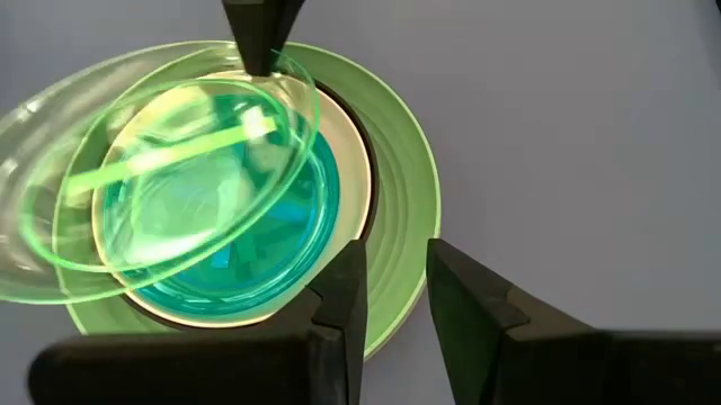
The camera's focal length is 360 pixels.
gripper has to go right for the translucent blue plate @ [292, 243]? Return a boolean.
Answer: false
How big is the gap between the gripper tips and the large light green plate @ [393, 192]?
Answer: I'd put it at 16.0 centimeters.
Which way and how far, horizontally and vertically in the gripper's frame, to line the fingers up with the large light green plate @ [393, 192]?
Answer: The gripper should go 1.4 centimeters right and 3.2 centimeters down.
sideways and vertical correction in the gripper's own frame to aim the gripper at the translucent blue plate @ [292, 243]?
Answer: The alignment correction needed for the translucent blue plate @ [292, 243] in the tool frame is 5.9 centimeters left and 6.2 centimeters down.
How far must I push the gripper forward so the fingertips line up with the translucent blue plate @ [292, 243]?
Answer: 13.4 centimeters ahead.
